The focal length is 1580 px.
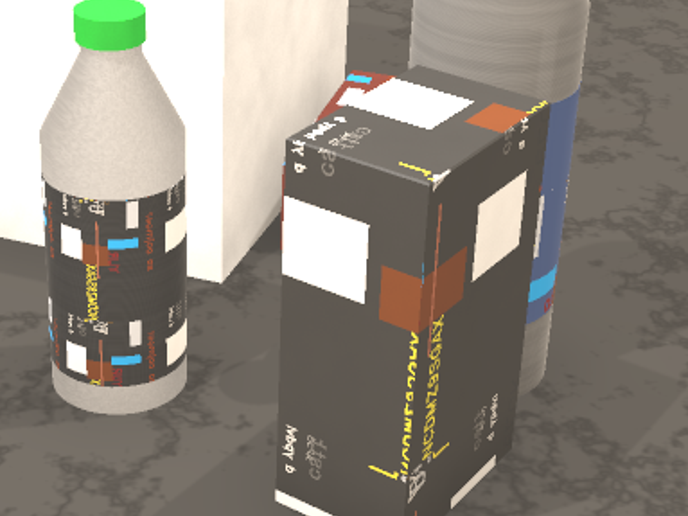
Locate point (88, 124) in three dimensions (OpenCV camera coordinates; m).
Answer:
(-0.106, -0.055, 0.656)

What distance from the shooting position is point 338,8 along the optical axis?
0.933 meters

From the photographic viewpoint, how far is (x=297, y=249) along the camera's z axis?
0.603 meters

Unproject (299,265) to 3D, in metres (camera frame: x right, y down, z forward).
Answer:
(-0.017, 0.003, 0.606)

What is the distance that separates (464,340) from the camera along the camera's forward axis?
624mm

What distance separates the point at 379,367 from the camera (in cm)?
60.3

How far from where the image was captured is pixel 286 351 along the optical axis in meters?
0.628

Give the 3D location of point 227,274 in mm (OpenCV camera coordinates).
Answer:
(-62, 9, 831)

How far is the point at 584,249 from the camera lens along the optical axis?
87.6cm

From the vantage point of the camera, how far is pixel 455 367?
0.625 meters

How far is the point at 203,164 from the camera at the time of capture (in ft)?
2.610

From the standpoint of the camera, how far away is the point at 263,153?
850 millimetres
